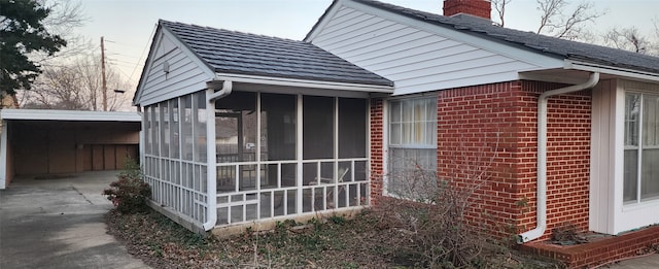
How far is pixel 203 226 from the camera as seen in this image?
6051mm

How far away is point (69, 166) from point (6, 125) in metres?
6.03

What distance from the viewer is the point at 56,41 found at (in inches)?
612

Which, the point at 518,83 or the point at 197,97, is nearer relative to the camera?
the point at 518,83

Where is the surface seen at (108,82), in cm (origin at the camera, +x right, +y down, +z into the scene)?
(-1862, -434, 3466)

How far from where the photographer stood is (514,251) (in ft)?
17.2

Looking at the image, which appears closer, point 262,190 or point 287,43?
point 262,190

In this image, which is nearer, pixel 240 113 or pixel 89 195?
pixel 240 113

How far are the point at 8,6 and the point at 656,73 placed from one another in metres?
17.9

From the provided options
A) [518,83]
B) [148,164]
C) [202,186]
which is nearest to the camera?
[518,83]

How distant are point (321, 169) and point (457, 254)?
10.6 ft

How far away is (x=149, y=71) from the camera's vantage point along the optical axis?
896cm

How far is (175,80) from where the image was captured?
7.34m

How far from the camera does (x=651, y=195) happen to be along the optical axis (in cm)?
632

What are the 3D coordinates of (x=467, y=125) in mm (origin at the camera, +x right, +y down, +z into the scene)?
(1993, -133, 5918)

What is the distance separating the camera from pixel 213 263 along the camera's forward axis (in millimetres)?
5164

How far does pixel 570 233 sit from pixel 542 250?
930 mm

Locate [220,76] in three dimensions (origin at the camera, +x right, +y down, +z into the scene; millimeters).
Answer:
(-1447, -768, 5477)

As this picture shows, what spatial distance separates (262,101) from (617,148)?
17.2 ft

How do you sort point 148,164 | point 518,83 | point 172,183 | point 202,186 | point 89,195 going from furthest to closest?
point 89,195, point 148,164, point 172,183, point 202,186, point 518,83

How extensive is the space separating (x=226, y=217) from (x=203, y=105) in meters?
1.76

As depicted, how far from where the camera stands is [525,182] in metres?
5.32

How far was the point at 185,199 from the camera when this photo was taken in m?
7.14
